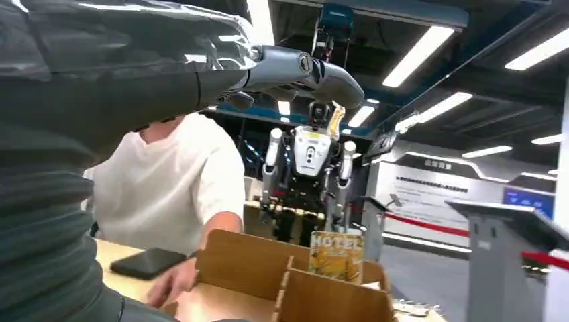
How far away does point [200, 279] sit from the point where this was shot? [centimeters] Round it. Approximately 30 cm.
